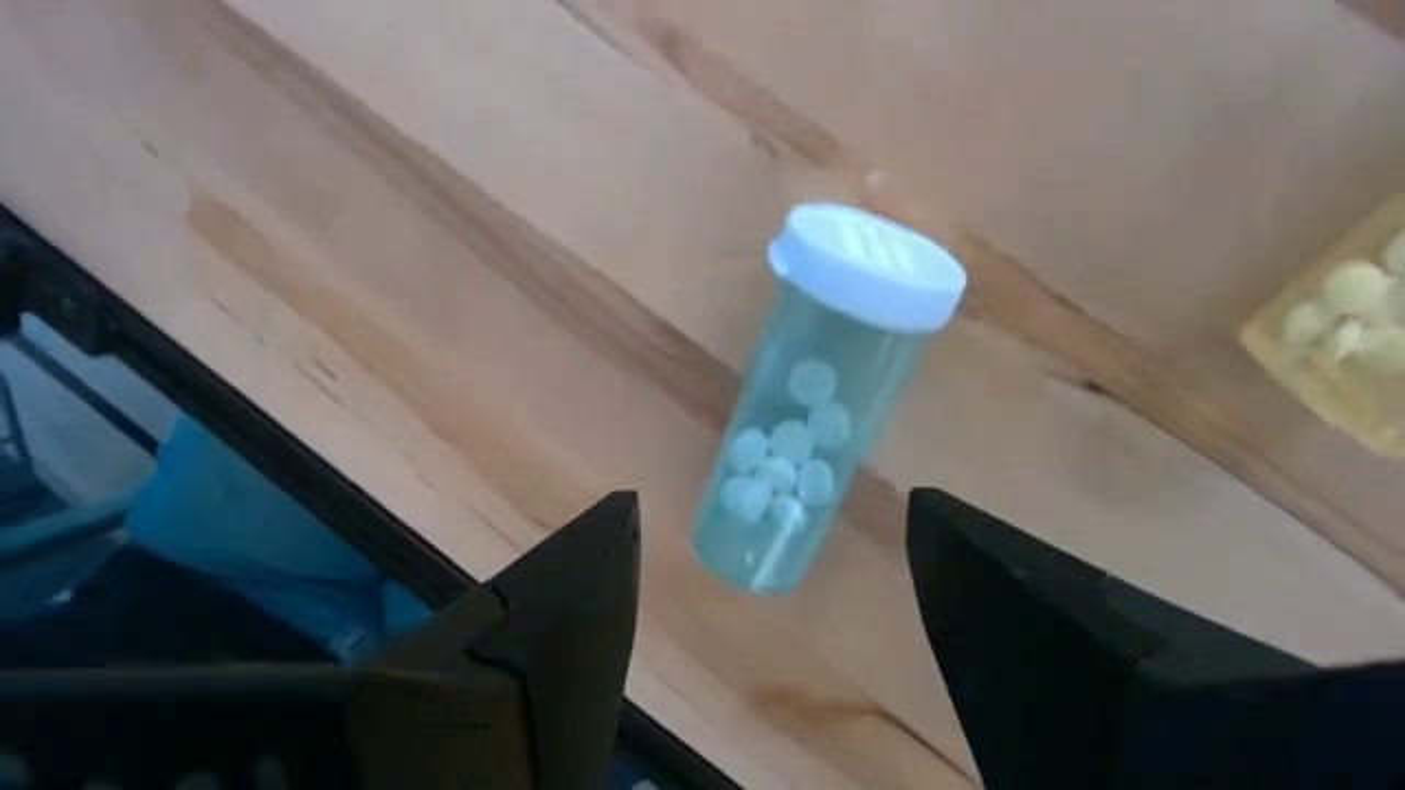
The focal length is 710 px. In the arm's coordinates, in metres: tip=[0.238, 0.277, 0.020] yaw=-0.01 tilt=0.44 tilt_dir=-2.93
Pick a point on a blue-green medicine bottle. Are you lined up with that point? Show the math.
Blue-green medicine bottle: at (870, 277)
Spot straight below the gripper: (806, 480)
Offset right in the picture ≈ 0.010 m
Offset up in the picture ≈ 0.038 m
Picture right, in the arm's axes = (cos(yaw), sin(yaw)) = (cos(-0.01), sin(-0.01)) = (1.000, -0.010)
Picture up, in the arm's axes = (-sin(yaw), cos(yaw)) = (0.010, 1.000)
Move = offset right × picture right + offset up × picture up = 0.010 × (1.000, -0.010) + 0.038 × (0.010, 1.000) = (0.010, 0.038) m
Target = tip + move = (0.238, 0.277) + (0.010, 0.038) = (0.248, 0.315) m
Length of the move = √(0.010² + 0.038²) = 0.039 m
Lined up (within 0.02 m)? 0.039 ≥ 0.02, so no
